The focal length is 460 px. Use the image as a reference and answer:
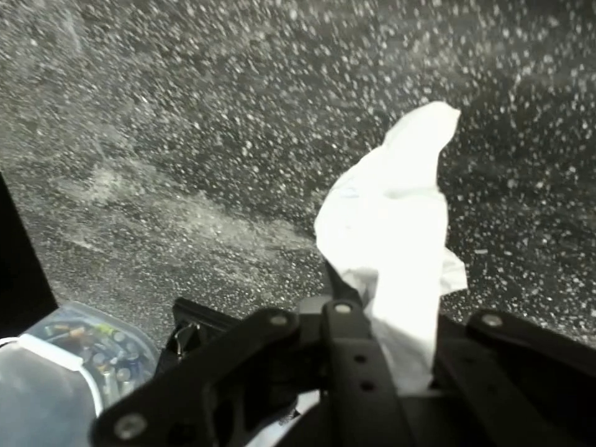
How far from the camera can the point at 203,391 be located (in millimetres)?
91

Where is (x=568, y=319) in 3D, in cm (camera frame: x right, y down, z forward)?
(14.6, 5.2, 25.6)

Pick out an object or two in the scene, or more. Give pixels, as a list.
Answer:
- crumpled white scrap (399,230)

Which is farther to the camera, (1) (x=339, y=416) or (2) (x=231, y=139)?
(2) (x=231, y=139)

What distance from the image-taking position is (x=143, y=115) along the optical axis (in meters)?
0.314

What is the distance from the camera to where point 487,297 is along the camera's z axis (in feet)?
0.888

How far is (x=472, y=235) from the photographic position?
9.98 inches

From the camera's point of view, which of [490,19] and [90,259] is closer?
[490,19]

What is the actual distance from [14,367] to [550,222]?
1.610 feet

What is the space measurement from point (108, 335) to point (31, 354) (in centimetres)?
7.9

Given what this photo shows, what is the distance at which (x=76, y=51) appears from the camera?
31.0 cm

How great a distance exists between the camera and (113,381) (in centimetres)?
45.1

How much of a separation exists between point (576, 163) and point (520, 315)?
0.316 feet

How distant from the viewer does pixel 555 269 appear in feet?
0.799

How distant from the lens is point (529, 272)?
0.251 meters

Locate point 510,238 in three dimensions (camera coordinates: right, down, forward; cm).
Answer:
(11.1, 0.8, 24.5)

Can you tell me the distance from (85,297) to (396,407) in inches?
19.71

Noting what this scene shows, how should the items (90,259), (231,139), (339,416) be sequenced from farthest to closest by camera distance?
(90,259) > (231,139) > (339,416)
